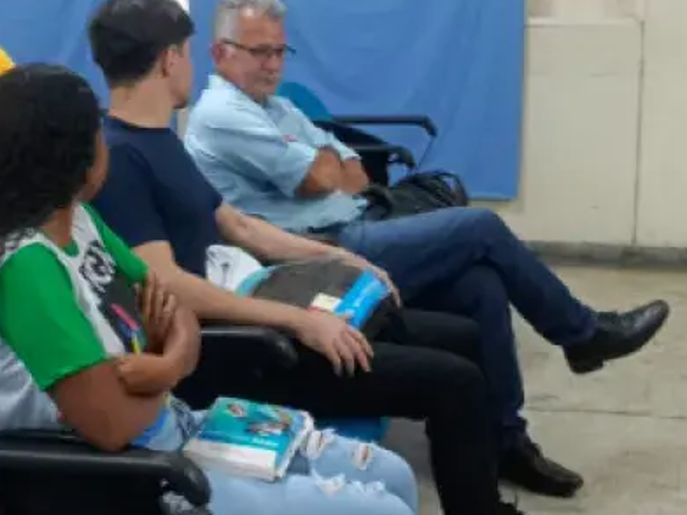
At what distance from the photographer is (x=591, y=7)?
14.7ft

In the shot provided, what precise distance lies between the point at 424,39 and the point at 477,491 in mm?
2543

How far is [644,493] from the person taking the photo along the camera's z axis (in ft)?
9.24

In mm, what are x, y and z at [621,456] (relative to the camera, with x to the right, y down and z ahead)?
(678, 486, 3000)

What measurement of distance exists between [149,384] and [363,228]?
1252 millimetres

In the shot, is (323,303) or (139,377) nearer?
(139,377)

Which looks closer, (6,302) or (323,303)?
(6,302)

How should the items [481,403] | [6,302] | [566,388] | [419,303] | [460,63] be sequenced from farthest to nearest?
[460,63], [566,388], [419,303], [481,403], [6,302]

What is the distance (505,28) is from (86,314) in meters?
3.08

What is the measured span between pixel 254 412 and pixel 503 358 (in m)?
1.01

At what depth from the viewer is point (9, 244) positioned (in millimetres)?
1507

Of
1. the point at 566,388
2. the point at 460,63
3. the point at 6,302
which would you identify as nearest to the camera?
the point at 6,302

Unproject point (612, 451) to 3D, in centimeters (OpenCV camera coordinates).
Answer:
(66, 48, 303)

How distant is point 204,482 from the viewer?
1.51 metres

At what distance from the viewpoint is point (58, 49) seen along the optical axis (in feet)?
15.1

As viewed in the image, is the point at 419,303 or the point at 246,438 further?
the point at 419,303

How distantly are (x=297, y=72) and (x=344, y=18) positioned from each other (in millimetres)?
271

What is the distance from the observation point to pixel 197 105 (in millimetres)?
2767

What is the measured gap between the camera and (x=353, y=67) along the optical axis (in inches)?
175

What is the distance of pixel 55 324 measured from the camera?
4.81ft

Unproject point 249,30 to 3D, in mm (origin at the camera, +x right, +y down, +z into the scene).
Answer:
(-214, -518, 2759)

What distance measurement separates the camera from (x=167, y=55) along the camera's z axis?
2136 millimetres

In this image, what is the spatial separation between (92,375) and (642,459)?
1857 millimetres
